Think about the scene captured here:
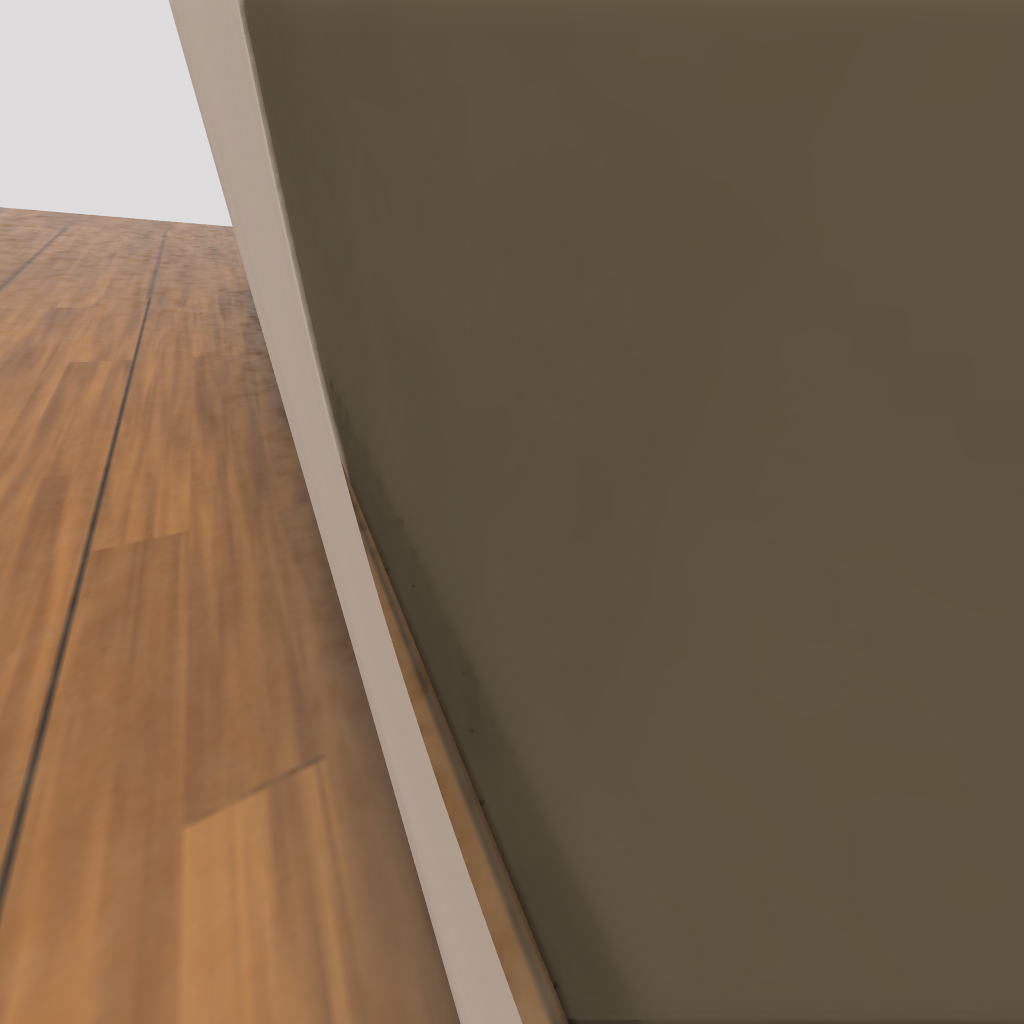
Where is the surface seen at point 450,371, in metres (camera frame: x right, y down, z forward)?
(-0.033, -0.076, 0.202)

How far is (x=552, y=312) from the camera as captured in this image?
121 mm

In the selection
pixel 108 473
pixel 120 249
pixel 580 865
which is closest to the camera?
pixel 580 865

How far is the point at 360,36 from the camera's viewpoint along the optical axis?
0.646 feet

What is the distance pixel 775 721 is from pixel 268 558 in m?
0.712

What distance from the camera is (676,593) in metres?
0.105

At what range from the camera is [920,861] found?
71 millimetres

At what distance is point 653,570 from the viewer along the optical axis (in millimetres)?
111

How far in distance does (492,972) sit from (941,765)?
92 mm

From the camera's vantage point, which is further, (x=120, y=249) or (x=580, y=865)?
(x=120, y=249)

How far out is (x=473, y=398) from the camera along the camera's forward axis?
0.186m

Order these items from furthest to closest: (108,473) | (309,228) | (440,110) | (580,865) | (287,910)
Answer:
(108,473)
(309,228)
(287,910)
(580,865)
(440,110)

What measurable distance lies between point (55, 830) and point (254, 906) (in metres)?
0.212

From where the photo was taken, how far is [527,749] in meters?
0.244

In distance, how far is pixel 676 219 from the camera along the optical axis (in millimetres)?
80

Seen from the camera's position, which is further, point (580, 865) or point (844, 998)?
point (580, 865)

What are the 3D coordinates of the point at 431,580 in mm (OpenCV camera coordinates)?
(-77, 66, 363)

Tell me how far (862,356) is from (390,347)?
29.1cm

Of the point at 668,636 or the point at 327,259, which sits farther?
the point at 327,259

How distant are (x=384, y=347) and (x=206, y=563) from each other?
533mm

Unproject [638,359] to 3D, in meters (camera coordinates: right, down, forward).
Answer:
(0.033, -0.039, 0.097)

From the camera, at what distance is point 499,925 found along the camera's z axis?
14.22 inches

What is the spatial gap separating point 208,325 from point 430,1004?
1699 mm
